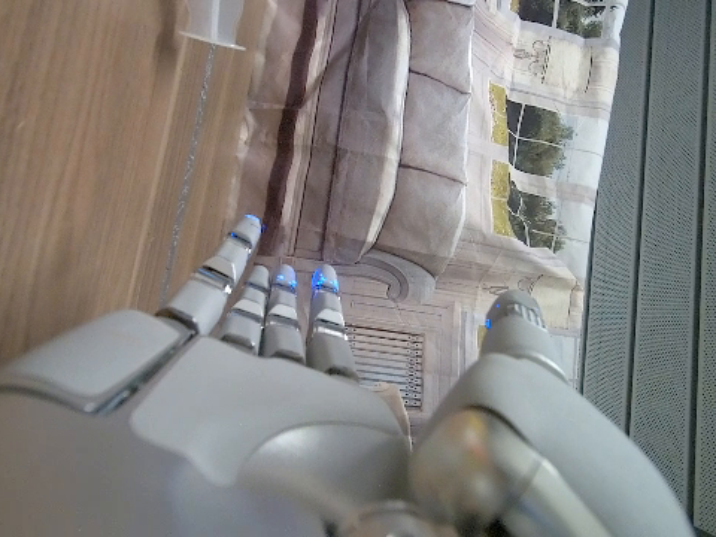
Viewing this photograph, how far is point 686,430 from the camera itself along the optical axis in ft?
4.029

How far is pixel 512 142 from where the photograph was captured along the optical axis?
0.811 meters

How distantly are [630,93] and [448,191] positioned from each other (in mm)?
1538

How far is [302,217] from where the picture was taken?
60.5 centimetres

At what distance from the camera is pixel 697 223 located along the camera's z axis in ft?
4.396

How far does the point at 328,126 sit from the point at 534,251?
0.498 metres

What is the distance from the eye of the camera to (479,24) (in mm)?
786

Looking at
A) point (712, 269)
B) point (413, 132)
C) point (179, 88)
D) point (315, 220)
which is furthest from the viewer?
point (712, 269)

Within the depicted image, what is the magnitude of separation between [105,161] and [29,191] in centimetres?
6.5

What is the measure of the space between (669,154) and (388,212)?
1461 mm

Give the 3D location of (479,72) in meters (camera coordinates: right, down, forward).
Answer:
(0.257, -0.391, 0.767)

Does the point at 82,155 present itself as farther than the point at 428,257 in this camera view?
No

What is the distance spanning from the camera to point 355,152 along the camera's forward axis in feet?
2.073

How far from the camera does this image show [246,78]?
1.984ft

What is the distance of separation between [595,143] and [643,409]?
101.9 cm

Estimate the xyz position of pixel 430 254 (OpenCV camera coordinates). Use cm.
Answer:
(13.7, -2.4, 67.1)

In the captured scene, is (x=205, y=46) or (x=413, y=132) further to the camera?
(x=413, y=132)

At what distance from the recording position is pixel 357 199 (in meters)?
0.620

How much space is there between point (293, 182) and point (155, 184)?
352 mm

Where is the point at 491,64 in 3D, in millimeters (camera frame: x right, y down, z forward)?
(292, -419, 796)

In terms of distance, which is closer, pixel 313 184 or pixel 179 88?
pixel 179 88

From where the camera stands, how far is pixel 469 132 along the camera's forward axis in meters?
0.724

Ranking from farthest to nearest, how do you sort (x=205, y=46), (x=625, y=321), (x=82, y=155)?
(x=625, y=321)
(x=205, y=46)
(x=82, y=155)
